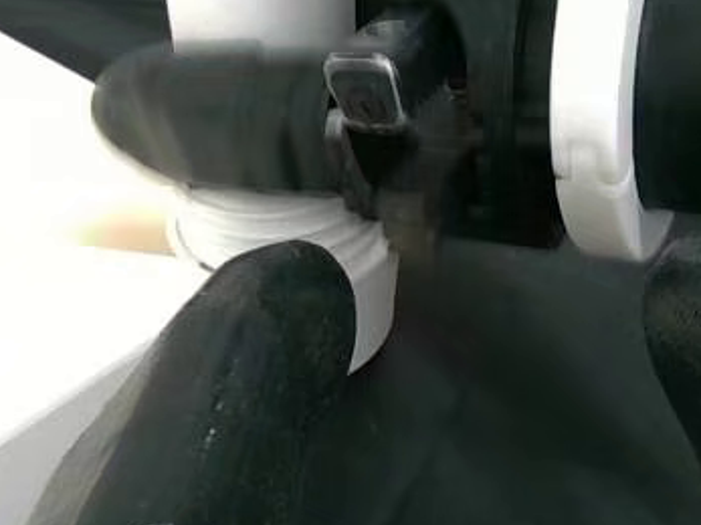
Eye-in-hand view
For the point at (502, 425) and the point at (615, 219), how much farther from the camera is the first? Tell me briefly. Approximately 104 mm.
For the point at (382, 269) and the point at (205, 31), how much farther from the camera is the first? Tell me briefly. Approximately 36 mm.
